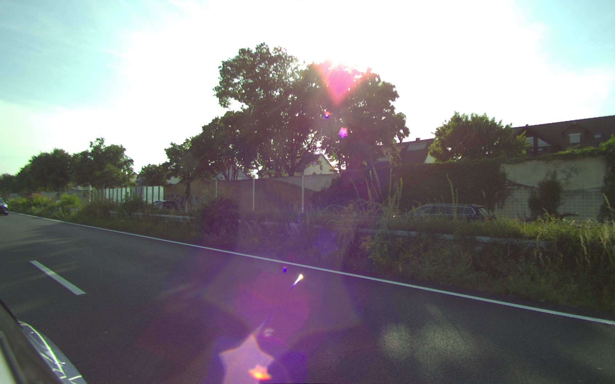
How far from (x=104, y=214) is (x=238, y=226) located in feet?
41.2

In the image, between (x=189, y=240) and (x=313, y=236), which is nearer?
(x=313, y=236)

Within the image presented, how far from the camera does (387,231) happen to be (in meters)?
6.92

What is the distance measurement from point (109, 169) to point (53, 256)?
65328mm

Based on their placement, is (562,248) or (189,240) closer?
(562,248)

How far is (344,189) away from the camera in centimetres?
2232

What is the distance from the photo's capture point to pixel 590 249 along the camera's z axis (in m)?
4.79

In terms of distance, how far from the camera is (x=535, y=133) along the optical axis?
32189 mm

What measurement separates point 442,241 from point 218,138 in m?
31.8

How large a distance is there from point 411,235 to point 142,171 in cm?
5496

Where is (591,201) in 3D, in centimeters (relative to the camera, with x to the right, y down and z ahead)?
(1259, 44, 1396)

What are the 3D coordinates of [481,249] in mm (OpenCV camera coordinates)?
(3262, 1029, 5816)

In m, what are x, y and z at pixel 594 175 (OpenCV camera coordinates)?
(12.71, -0.67, 13.93)

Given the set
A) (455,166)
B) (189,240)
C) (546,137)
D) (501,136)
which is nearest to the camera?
(189,240)

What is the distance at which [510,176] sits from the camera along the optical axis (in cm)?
1595

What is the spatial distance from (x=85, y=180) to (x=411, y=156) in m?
68.3

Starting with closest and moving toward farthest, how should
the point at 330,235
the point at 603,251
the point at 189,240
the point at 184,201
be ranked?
the point at 603,251
the point at 330,235
the point at 189,240
the point at 184,201

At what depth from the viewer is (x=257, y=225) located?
9.78 meters

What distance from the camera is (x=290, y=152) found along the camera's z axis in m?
33.4

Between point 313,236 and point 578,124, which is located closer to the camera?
point 313,236

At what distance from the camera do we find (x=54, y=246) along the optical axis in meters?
9.96

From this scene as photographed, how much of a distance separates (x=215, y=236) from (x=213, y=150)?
95.6ft

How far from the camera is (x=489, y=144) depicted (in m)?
20.5
